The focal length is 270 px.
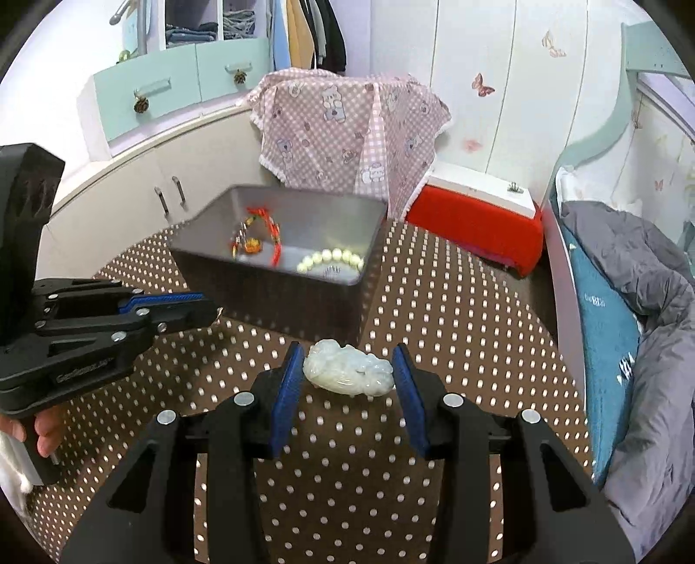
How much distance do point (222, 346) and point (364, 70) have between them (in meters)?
1.497

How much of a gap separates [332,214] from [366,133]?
66.4cm

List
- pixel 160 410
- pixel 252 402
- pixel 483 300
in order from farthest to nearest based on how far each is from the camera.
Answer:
pixel 483 300, pixel 160 410, pixel 252 402

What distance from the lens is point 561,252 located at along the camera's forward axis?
80.7 centimetres

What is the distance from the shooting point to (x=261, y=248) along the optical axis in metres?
0.251

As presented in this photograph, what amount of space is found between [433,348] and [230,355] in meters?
0.145

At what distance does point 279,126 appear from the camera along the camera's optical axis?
0.854 meters

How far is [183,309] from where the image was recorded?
0.131m

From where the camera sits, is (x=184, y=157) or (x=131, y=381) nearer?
(x=131, y=381)

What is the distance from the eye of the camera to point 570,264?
28.23 inches

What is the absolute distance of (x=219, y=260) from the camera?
0.147 meters

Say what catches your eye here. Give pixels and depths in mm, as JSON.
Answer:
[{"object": "jade carving", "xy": [348, 368], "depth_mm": 113}]

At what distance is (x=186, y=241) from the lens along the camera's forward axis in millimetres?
177

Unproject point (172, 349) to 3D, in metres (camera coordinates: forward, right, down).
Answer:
(0.175, -0.137, 0.053)

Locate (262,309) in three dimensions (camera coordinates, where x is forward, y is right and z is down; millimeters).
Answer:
(171, -55, 18)

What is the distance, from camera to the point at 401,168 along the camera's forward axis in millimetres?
978

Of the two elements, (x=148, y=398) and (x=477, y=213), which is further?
(x=477, y=213)

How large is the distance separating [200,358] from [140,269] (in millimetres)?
157
